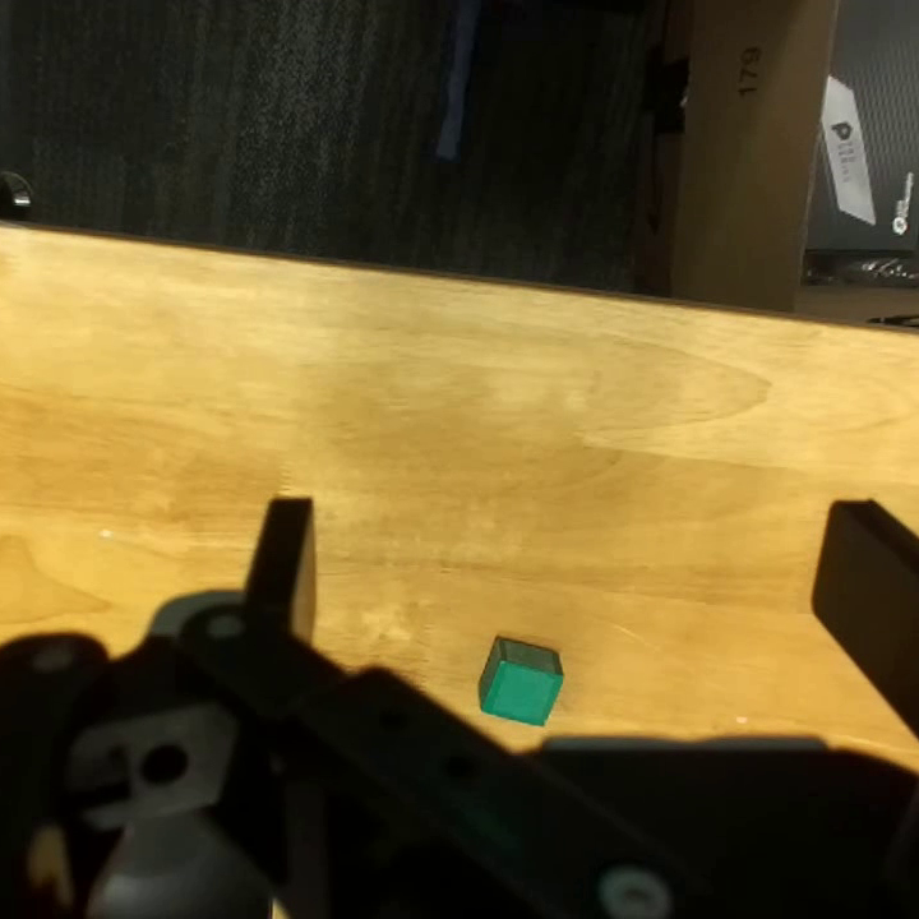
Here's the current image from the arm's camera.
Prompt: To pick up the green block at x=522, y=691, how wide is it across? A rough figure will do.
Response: about 4 centimeters

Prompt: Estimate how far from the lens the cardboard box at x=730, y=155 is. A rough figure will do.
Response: about 86 centimeters

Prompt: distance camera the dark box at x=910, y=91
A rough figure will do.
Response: about 95 centimeters

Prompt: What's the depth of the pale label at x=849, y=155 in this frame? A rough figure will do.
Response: about 97 centimeters

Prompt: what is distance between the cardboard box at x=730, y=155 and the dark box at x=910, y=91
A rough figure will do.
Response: about 25 centimeters

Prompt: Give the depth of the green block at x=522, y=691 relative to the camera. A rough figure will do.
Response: about 48 centimeters

